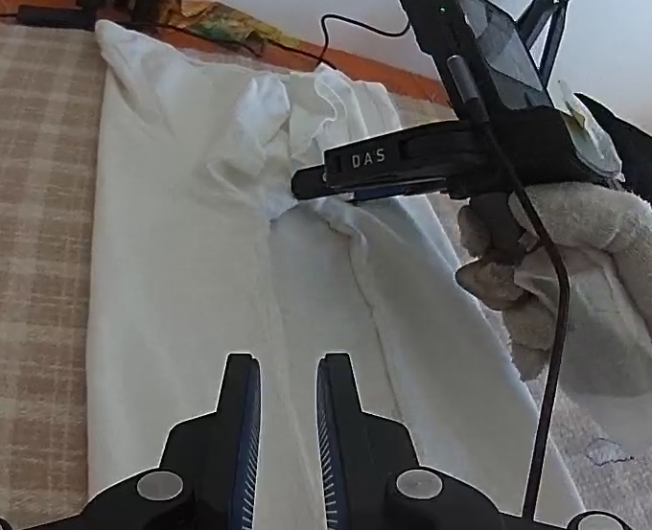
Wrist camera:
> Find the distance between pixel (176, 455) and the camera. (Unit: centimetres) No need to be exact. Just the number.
9
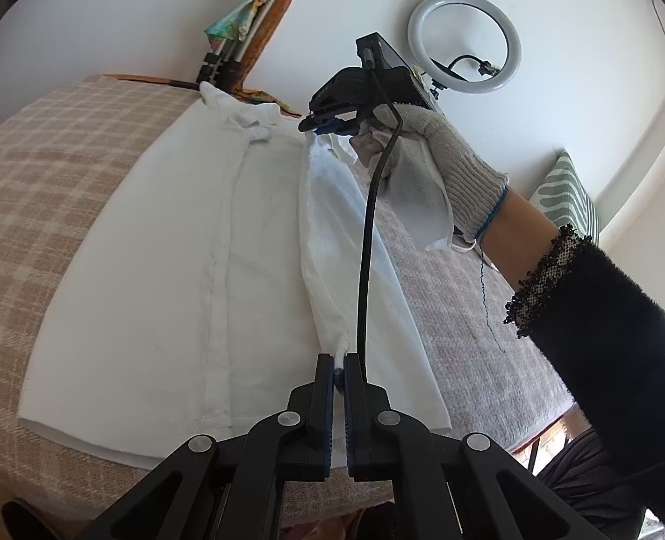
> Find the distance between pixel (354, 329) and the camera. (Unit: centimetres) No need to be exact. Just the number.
17
